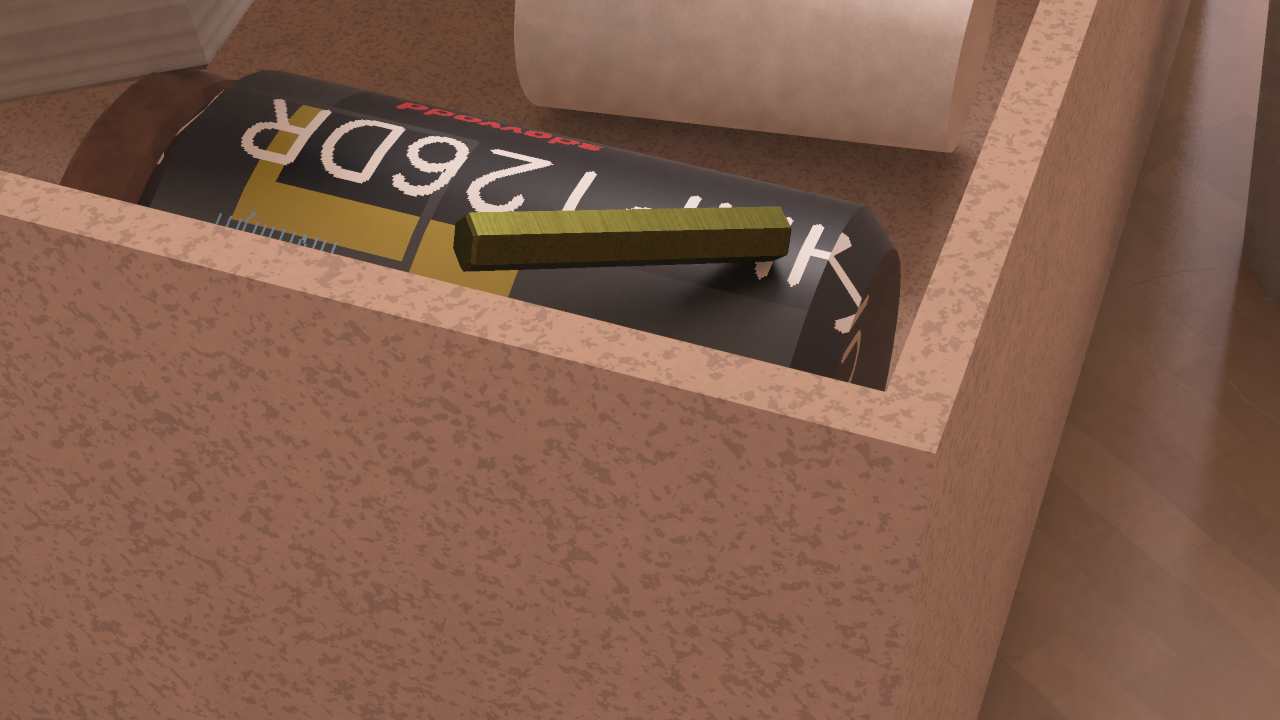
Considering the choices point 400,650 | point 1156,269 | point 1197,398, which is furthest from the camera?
point 1156,269

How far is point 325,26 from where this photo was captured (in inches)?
20.41

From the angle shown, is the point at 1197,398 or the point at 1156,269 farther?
the point at 1156,269

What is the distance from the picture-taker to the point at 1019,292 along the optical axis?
0.22 meters

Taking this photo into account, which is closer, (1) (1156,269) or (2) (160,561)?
(2) (160,561)

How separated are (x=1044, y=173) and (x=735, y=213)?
0.11 metres

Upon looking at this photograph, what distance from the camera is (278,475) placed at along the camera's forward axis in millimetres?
211

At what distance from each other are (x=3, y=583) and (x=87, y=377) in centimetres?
4.2

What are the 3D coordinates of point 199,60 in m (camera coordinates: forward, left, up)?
(0.371, 0.077, 0.052)

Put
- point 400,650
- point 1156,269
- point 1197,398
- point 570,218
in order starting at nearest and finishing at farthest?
point 400,650, point 570,218, point 1197,398, point 1156,269

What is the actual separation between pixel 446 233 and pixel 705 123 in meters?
0.15

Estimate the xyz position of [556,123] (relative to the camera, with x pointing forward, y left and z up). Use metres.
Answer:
(0.491, 0.019, 0.055)

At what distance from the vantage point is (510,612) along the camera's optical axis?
21.3 centimetres

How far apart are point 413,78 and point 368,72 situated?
0.44 inches

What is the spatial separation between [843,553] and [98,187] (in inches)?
7.89

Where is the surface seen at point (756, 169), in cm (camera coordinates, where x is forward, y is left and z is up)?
(47.9, -2.6, 4.3)

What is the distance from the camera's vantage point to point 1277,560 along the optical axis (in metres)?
0.40

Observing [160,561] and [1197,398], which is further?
[1197,398]

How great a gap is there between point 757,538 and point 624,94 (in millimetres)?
280

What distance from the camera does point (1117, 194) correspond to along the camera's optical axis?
1.309 ft

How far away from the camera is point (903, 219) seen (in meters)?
0.47

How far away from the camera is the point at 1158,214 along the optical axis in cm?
47.7

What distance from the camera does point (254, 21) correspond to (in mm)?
519
